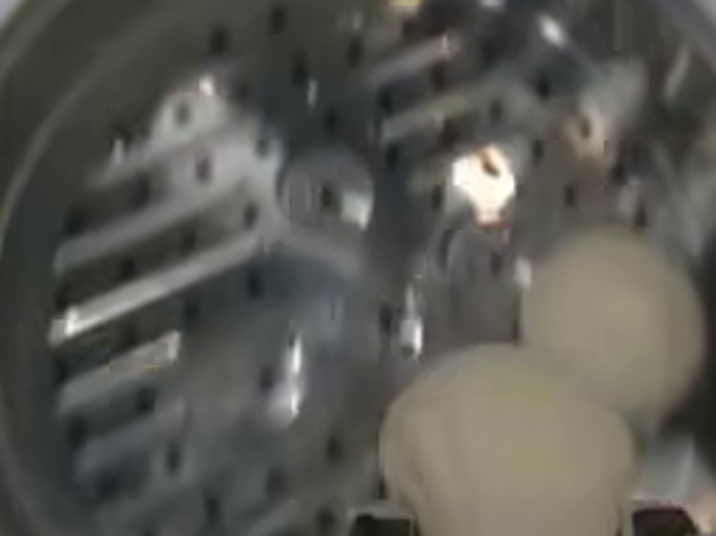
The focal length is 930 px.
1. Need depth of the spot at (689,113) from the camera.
Approximately 339 mm.
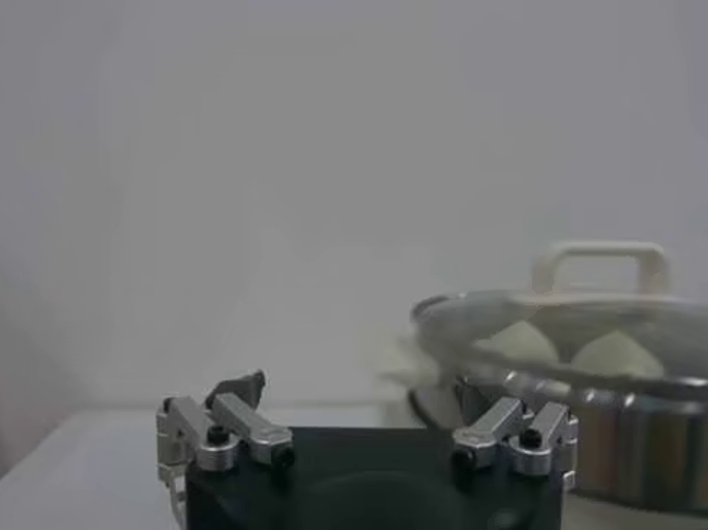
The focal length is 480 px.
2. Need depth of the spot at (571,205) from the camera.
Approximately 582 mm.
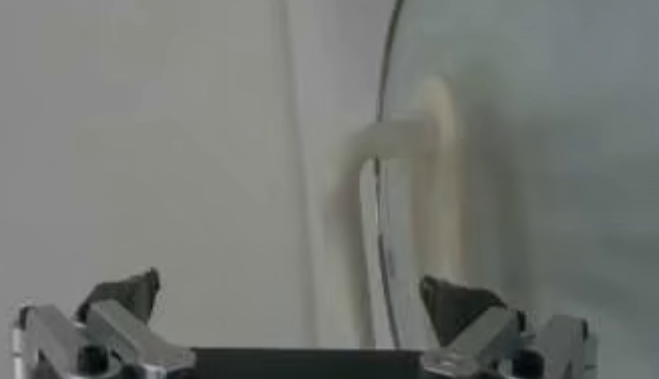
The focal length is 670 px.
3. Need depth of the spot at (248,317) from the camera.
Approximately 588 mm.
